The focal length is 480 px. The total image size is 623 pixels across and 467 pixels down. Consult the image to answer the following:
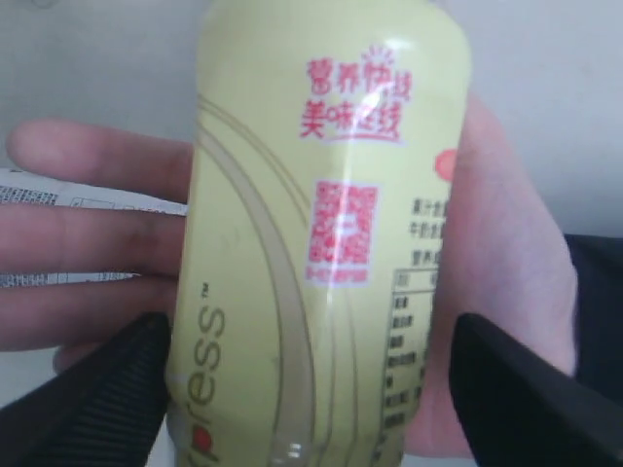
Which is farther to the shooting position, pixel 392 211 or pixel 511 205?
pixel 511 205

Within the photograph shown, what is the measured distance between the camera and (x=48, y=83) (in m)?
0.28

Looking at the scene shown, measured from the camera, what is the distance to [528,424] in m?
0.08

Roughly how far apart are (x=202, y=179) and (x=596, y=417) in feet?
0.26

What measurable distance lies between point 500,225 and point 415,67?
55 mm

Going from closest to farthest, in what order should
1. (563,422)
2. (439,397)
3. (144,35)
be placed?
(563,422), (439,397), (144,35)

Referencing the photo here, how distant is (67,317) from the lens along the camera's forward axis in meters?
0.12

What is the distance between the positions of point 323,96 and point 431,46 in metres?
0.02

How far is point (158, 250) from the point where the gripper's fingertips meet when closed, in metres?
0.05

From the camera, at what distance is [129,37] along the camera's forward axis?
0.27m

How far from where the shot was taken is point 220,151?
9.1cm

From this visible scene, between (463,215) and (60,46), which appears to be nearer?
(463,215)

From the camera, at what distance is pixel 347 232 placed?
8.5 cm

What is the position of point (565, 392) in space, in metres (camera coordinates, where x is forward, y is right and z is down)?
(0.083, 0.044, 0.031)

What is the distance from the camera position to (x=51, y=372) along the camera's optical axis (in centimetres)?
28.8

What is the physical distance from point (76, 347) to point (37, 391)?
55 millimetres

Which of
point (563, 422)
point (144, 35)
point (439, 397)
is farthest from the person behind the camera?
point (144, 35)

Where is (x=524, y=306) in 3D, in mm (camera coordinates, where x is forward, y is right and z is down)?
(123, 55, 24)

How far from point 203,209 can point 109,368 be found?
0.03m

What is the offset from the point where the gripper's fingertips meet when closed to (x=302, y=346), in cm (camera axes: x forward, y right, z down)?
(-3.5, -0.3, -1.0)

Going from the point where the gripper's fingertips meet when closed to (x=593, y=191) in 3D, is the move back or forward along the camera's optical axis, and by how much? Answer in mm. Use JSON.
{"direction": "forward", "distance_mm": 123}

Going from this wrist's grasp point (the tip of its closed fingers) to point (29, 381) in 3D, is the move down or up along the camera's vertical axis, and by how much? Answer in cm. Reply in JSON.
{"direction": "down", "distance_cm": 6.7}

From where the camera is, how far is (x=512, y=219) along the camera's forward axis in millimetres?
123

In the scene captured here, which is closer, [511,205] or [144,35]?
[511,205]

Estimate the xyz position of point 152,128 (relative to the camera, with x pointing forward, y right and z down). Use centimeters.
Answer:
(27.2, -8.9, -4.8)

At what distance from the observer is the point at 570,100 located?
24.2 centimetres

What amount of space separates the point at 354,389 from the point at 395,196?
3.6 cm
